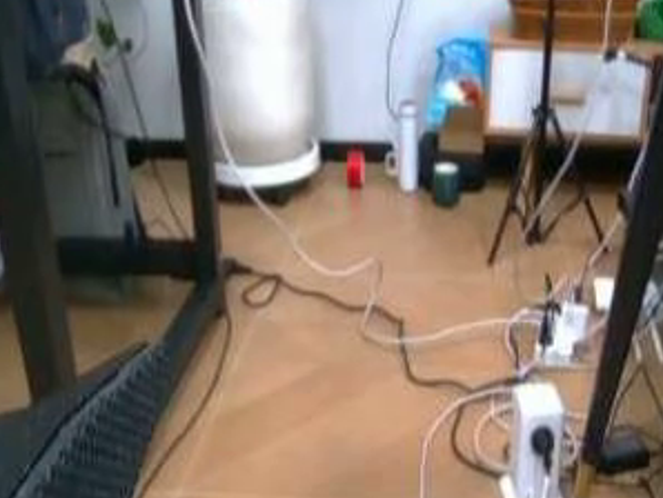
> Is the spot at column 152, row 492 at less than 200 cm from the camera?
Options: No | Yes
Yes
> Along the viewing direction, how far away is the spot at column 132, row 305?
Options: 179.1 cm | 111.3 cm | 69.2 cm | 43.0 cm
179.1 cm
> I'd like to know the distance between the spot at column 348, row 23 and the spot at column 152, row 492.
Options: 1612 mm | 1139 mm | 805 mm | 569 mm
1612 mm
